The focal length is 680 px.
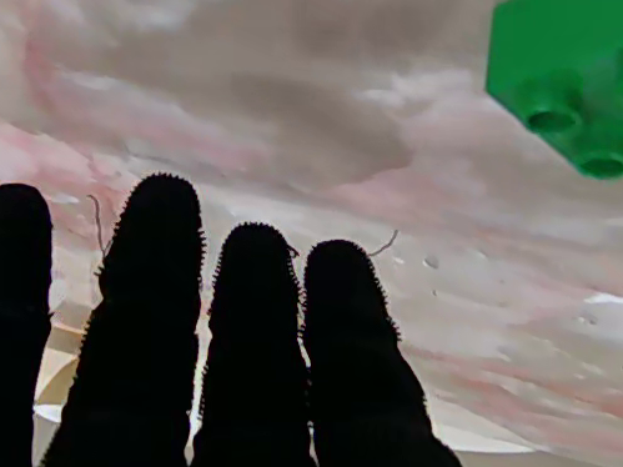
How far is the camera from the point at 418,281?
27.0 centimetres

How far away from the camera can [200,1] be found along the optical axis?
143 millimetres

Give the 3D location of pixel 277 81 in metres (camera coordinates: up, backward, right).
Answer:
(0.038, -0.166, -0.009)

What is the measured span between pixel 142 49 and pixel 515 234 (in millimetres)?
123

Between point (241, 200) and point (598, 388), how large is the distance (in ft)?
0.690

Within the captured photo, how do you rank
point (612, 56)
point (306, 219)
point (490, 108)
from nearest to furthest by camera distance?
1. point (612, 56)
2. point (490, 108)
3. point (306, 219)

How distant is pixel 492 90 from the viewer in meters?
0.118

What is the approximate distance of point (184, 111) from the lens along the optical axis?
7.48 inches

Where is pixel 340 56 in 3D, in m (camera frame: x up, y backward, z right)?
(0.040, -0.151, 0.006)

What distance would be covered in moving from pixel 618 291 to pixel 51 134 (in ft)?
0.643

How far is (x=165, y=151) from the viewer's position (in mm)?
218

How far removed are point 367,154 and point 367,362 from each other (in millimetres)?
87

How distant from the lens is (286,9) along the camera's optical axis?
0.458ft

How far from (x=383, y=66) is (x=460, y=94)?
0.019 m

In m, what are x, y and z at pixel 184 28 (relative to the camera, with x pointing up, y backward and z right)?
(0.048, -0.153, -0.030)

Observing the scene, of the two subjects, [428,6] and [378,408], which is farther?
[428,6]

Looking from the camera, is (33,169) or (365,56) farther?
(33,169)

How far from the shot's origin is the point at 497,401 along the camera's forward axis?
16.60 inches

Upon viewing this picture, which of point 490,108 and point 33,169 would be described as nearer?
point 490,108

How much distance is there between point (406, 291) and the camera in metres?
0.285

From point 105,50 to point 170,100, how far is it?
2.4 cm

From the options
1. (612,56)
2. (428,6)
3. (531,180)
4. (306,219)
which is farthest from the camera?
(306,219)

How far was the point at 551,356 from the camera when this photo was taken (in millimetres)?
315
